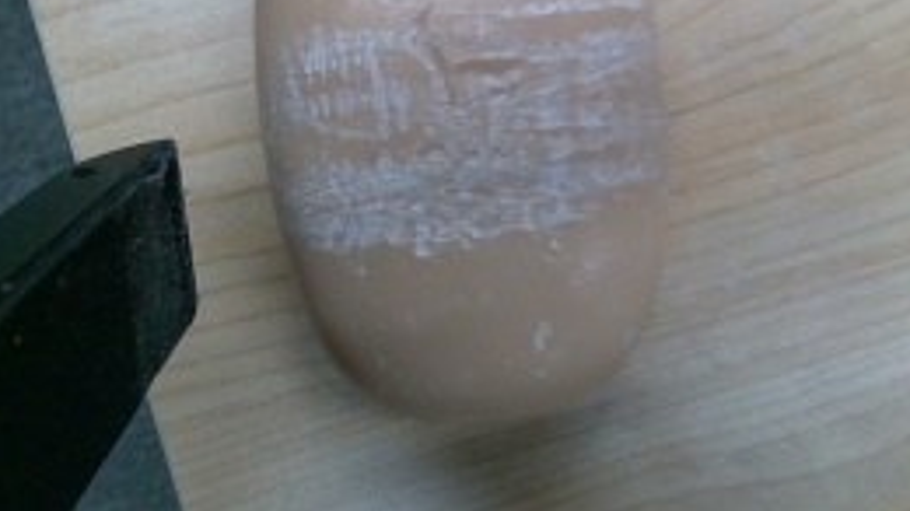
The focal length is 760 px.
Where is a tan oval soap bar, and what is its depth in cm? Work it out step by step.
Position in the image: (463, 110)
Endpoints: (263, 126), (660, 90)
Apparent size = √((660 − 263)² + (126 − 90)²) = 399 px
True size ≈ 5.5 cm
Depth = focal length × true size ÷ apparent size = 760 × 5.5 ÷ 399 = 10.5 cm
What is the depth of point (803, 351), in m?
0.133
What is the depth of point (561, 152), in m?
0.101
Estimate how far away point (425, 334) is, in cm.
10.4
